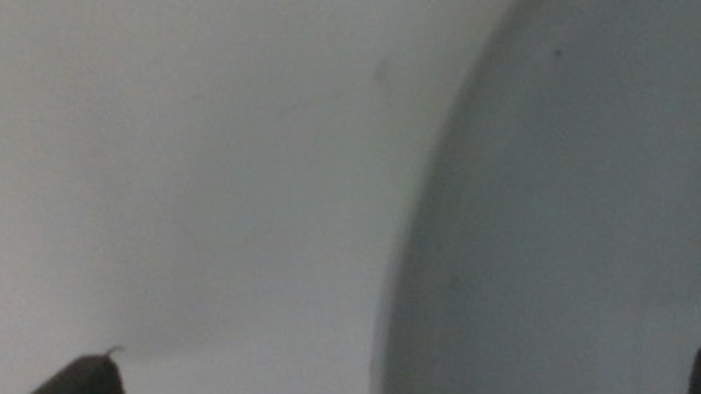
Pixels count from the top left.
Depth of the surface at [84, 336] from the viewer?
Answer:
Roughly 13.7 cm
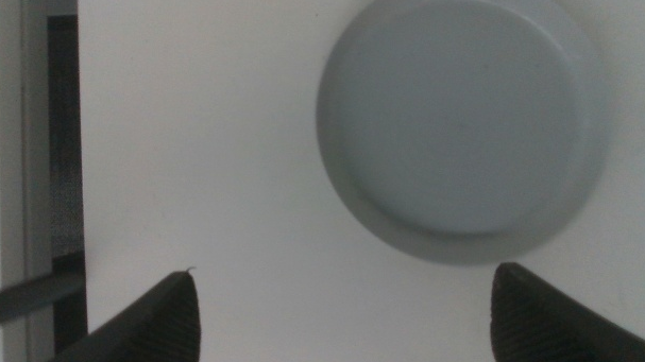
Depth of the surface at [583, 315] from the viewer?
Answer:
Roughly 8.8 cm
